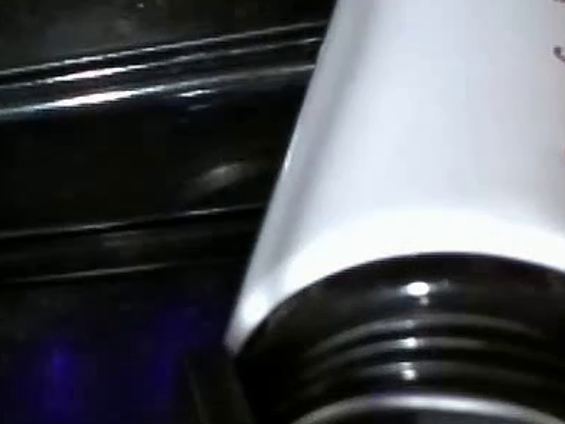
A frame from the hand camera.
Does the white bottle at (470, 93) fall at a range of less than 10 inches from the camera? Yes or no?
Yes.
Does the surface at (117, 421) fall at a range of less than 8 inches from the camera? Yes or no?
No.
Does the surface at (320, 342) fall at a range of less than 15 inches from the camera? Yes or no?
Yes.
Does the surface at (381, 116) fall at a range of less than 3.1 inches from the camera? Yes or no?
No.
